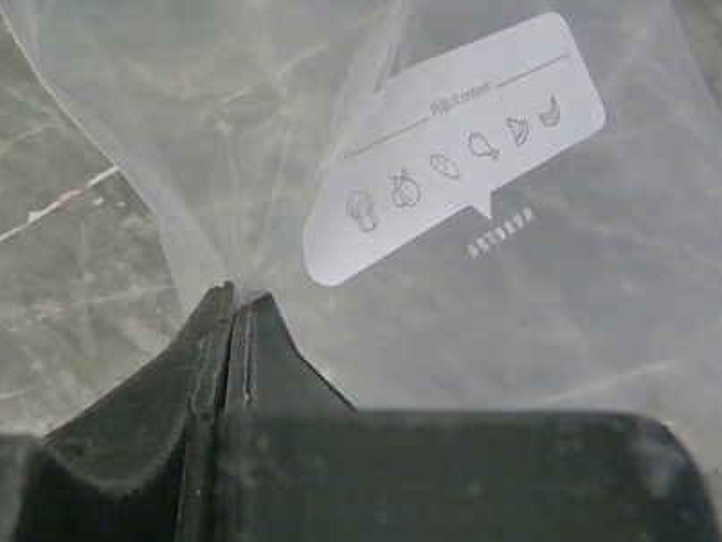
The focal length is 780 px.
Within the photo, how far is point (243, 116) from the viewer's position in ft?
1.084

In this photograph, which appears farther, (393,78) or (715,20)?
(715,20)

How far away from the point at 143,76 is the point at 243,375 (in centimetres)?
25.9

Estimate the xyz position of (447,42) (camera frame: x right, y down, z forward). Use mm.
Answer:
(39, -106, 362)

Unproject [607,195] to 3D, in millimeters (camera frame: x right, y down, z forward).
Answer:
(105, -33, 348)

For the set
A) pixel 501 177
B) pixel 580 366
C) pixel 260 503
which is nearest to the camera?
pixel 260 503

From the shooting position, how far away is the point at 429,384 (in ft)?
1.005

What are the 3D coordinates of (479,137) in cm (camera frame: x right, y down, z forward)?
(5.1, -5.9, 34.7)

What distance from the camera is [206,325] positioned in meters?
0.119

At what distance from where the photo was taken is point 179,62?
1.087 ft

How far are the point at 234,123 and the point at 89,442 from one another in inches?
10.52

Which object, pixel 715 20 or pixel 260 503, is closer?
pixel 260 503

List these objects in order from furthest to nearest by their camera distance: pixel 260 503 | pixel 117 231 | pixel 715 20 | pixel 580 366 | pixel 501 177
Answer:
pixel 715 20
pixel 501 177
pixel 580 366
pixel 117 231
pixel 260 503

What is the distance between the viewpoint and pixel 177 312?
29.1 centimetres

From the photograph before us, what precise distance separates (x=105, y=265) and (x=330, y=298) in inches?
3.46

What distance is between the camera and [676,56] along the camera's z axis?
1.251 ft

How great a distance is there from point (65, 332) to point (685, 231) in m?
0.258

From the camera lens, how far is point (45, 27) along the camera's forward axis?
317 mm

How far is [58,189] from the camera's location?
29.7 centimetres

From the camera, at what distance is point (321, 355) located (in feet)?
0.983

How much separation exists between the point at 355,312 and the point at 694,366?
0.137 m

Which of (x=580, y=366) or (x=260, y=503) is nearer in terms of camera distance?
(x=260, y=503)

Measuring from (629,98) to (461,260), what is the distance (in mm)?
119
